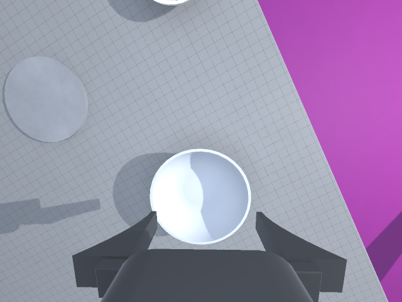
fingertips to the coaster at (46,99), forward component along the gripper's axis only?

3.6 inches

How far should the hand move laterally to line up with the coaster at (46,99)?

left: 7.9 inches

